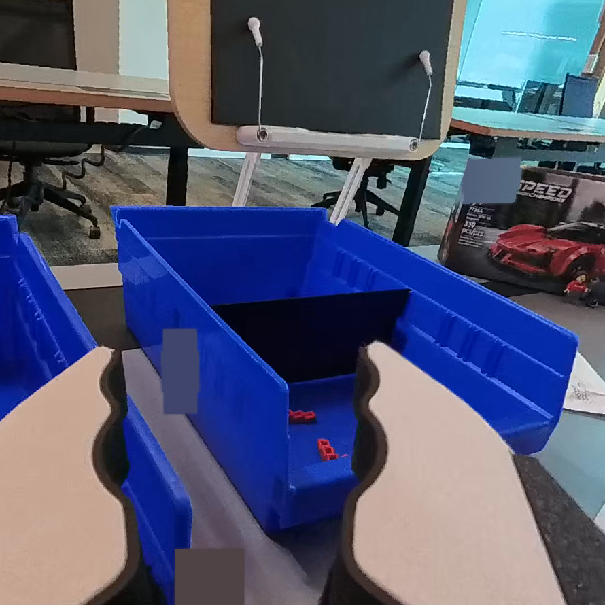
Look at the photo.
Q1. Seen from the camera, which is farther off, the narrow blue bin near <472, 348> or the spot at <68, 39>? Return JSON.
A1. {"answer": "spot at <68, 39>"}

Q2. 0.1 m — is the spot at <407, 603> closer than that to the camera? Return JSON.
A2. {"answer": true}

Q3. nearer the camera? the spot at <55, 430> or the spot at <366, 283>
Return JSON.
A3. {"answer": "spot at <55, 430>"}

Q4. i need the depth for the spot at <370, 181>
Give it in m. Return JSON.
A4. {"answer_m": 4.338}

